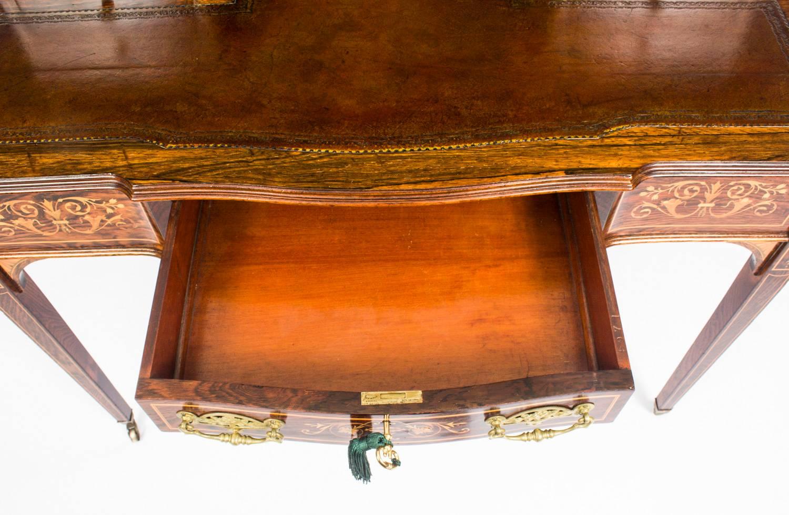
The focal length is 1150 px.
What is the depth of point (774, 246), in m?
1.285
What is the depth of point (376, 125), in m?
1.104
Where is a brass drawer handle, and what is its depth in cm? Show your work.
Position in the image: (539, 419)
Edge pixels: (487, 431), (588, 415)
Apparent span = √((588 - 487)² + (431 - 415)²) = 102 px
Real span ≈ 10.8 cm
Depth = focal length · real span / apparent span = 1150 · 10.8 / 102 = 121.8 cm
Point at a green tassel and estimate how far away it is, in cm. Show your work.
Position in the image: (361, 454)
Edge pixels: (353, 476), (375, 433)
Apparent span = √((375 - 353)² + (476 - 433)²) = 48 px
Real span ≈ 5.1 cm
Depth = focal length · real span / apparent span = 1150 · 5.1 / 48 = 122.2 cm
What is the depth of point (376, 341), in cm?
132.3
